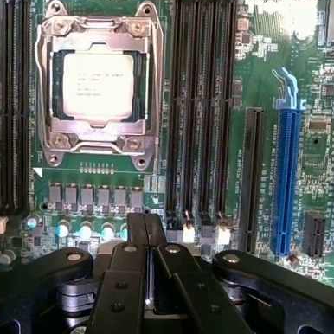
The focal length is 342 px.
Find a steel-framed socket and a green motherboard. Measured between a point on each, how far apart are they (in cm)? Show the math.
Steel-framed socket: at (48, 92), depth ≈ 21.4 cm
Green motherboard: at (273, 48), depth ≈ 20.4 cm
Offset across the image ≈ 14.0 cm
Depth offset = 21.4 − 20.4 = 1.0 cm
Total distance = √(offset across the image² + depth offset²) = √(14.0² + 1.0²) = 14.0 cm
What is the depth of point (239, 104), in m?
0.21
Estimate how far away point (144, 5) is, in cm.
20.5
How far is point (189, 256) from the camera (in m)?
0.10
